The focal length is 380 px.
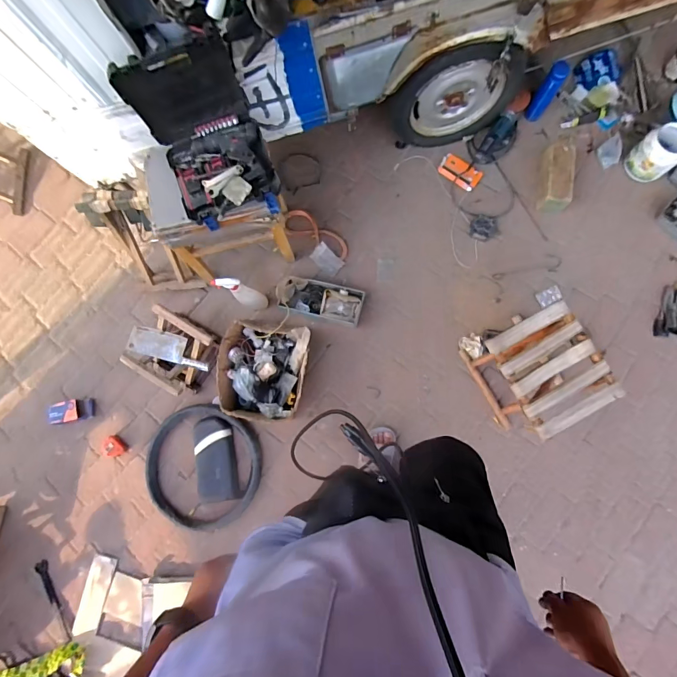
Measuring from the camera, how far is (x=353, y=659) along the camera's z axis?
7.31 inches

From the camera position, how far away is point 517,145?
141.9 cm

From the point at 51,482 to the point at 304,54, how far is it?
162.9cm

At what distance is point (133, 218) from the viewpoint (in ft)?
4.059

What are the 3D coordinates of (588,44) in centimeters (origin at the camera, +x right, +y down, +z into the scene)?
(91.3, -107.4, 137.7)

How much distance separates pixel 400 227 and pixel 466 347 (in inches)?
20.13

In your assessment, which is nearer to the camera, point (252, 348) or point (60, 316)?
point (252, 348)

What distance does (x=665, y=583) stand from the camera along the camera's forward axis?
1.202 meters

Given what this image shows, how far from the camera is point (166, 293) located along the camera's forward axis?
142.9cm

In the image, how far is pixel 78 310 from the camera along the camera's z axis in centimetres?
149.4

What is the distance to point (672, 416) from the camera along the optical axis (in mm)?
1279

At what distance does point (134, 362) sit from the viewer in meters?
1.295

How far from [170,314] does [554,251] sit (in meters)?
1.382

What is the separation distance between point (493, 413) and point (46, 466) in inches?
64.02

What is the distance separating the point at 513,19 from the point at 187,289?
128.2 centimetres

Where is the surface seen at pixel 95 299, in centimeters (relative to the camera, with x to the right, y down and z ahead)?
(-95.1, -15.4, 147.9)

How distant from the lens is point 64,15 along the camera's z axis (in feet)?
2.409

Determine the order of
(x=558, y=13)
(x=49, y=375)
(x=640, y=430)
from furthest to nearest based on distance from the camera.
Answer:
(x=49, y=375)
(x=640, y=430)
(x=558, y=13)

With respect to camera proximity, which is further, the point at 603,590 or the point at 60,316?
the point at 60,316

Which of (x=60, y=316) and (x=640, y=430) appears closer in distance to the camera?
(x=640, y=430)

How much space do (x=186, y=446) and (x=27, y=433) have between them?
2.030 ft

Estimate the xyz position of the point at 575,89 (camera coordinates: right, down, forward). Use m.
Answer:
(0.895, -0.939, 1.424)

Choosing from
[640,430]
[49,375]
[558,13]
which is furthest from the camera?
[49,375]
